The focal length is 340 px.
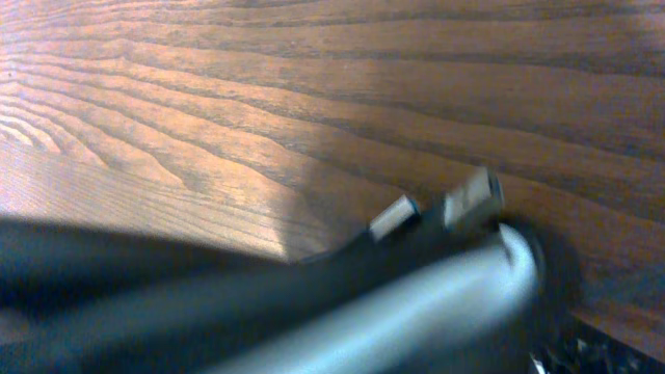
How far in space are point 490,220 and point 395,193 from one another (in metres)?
0.03

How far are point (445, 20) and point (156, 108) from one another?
157 mm

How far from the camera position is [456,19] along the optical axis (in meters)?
0.10

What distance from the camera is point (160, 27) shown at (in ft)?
0.60

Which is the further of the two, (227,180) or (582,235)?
(227,180)

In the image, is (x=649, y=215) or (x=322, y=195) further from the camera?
(x=322, y=195)

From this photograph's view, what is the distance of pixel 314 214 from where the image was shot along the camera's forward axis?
13.0cm

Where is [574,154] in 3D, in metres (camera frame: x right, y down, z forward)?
(0.063, -0.008, 0.085)

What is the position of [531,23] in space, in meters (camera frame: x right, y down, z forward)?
(0.054, -0.043, 0.089)

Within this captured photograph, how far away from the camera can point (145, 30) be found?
0.19 m

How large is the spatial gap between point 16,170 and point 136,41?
235 mm

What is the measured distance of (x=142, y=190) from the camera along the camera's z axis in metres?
0.20

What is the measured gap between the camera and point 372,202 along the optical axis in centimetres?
11.7

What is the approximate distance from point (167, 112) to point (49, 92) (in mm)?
168

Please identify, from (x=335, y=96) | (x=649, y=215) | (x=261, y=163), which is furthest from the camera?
(x=261, y=163)

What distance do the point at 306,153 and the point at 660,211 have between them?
0.10m

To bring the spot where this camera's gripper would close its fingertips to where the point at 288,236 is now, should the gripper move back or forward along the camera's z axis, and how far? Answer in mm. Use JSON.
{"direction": "forward", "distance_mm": 43}

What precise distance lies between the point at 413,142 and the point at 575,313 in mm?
63

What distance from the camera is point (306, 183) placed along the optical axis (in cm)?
13.2

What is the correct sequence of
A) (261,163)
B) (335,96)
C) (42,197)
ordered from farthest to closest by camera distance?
(42,197) → (261,163) → (335,96)

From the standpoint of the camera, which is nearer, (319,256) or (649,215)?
(649,215)

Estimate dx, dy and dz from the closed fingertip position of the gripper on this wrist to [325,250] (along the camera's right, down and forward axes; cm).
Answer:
(-0.1, -1.0, 3.3)

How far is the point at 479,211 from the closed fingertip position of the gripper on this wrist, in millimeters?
50

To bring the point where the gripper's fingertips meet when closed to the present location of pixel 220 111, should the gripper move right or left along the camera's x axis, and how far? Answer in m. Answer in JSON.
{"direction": "left", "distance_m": 0.051}

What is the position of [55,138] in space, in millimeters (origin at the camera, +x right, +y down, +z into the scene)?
(-218, -37, 266)

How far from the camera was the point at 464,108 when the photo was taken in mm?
99

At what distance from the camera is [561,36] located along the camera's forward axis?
0.09m
